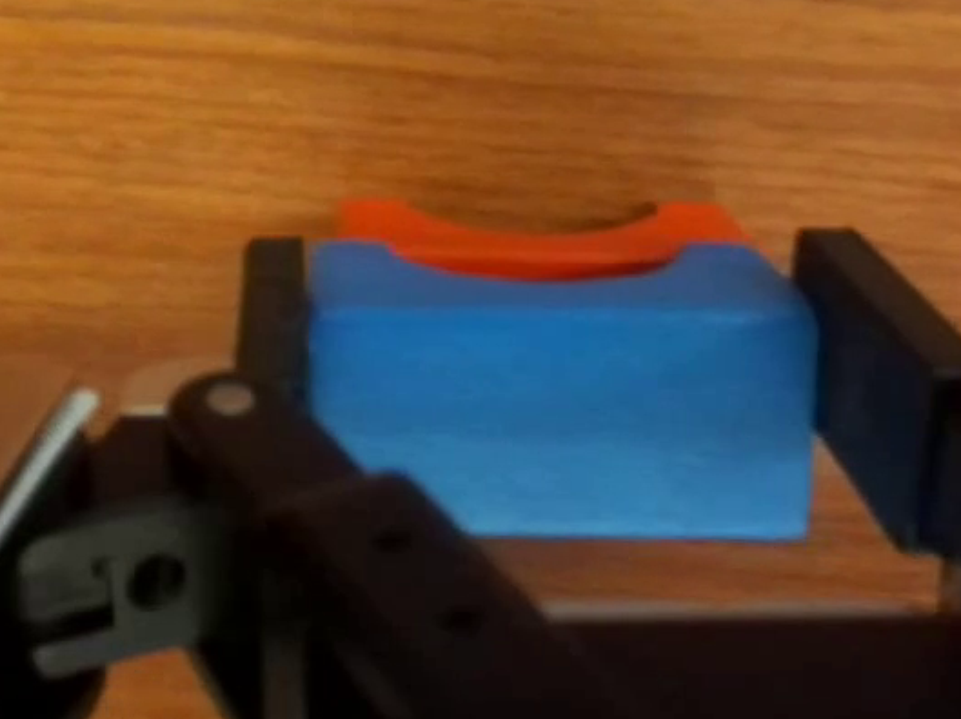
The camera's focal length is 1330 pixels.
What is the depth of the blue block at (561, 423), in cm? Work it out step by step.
Actual size: about 3.0 cm
Edge pixels: (561, 535), (563, 281)
Size in pixels = sqrt((563 - 561)^2 + (535 - 281)^2) = 254 px
Depth = focal length * actual size / size in pixels = 1330 * 3.0 / 254 = 15.7 cm
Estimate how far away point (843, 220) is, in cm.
22.1
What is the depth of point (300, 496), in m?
0.101
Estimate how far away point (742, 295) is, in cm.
16.1
